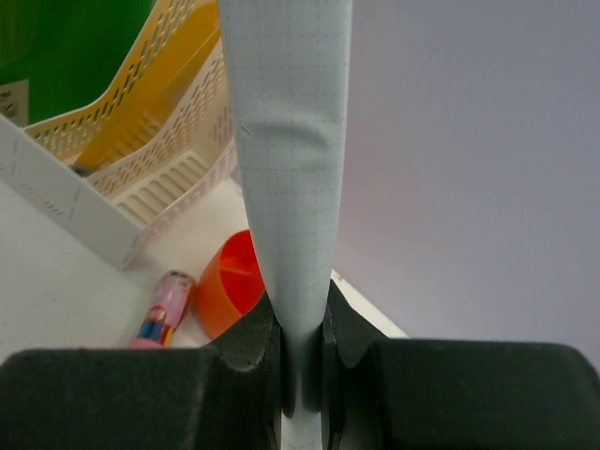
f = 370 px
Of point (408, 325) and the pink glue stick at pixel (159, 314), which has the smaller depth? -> pink glue stick at pixel (159, 314)
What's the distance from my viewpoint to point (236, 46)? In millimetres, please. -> 66
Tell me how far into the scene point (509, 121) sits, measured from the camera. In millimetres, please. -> 457
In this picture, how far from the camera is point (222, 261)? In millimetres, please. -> 456
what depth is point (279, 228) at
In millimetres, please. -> 83
